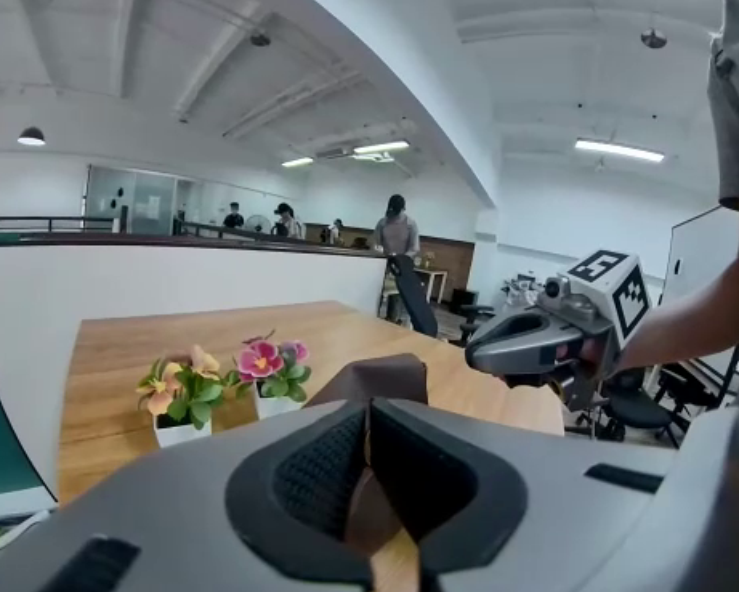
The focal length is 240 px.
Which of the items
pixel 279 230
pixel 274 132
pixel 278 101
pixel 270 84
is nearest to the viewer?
pixel 279 230

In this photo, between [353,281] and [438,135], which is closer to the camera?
[353,281]

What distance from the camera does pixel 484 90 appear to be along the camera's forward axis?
240.8 centimetres

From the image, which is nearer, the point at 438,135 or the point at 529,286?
the point at 438,135

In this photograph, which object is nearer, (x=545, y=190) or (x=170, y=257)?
(x=170, y=257)

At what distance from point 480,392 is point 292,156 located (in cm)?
698.5

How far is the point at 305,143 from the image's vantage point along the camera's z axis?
523.0 cm

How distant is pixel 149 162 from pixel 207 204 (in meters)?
1.776

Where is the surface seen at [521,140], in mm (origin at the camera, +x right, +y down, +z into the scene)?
(2637, -2618, 3274)

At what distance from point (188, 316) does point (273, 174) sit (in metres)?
6.815

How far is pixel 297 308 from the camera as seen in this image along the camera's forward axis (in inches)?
38.92

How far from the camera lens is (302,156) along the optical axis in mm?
5616

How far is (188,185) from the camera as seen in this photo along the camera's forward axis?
16.050 feet

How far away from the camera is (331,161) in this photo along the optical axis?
597.0cm

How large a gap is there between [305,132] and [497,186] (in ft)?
13.746

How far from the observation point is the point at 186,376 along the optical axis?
231mm

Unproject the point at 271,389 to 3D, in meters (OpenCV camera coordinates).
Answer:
(-0.130, 0.126, 0.304)

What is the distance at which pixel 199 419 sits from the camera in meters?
0.213

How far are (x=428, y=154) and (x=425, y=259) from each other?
88.88 inches

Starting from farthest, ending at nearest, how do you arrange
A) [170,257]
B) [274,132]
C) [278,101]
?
[274,132]
[278,101]
[170,257]

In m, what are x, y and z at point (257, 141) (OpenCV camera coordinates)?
(-2.964, -4.030, 5.292)

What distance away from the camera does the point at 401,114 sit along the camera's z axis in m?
3.467

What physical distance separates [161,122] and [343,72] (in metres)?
4.636
